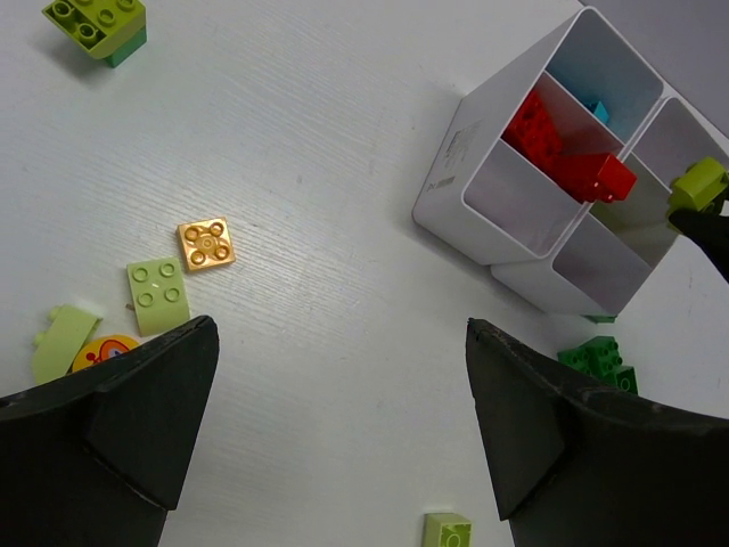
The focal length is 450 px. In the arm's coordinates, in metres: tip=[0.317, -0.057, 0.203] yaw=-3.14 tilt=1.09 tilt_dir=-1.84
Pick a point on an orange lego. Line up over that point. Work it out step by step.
Orange lego: at (206, 242)
Spot straight below the gripper: (228, 334)
Offset right in the image: about -0.021 m
Offset up in the image: about 0.061 m
Image right, in the arm's axes = (cos(yaw), sin(yaw)) = (cos(-3.14), sin(-3.14)) = (-1.000, -0.002)
Image up, in the arm's axes = (-sin(yaw), cos(yaw)) = (0.002, -1.000)
Move = offset right * image right + offset up * image up = -0.021 * (-1.000, -0.002) + 0.061 * (0.002, -1.000) = (0.021, -0.061) m
New position = tip + move = (0.317, -0.057) + (0.021, -0.061) = (0.338, -0.118) m
Distance to move = sqrt(0.021^2 + (-0.061)^2) = 0.065 m
Lined up to begin with (within 0.02 m)? 0.065 >= 0.02, so no
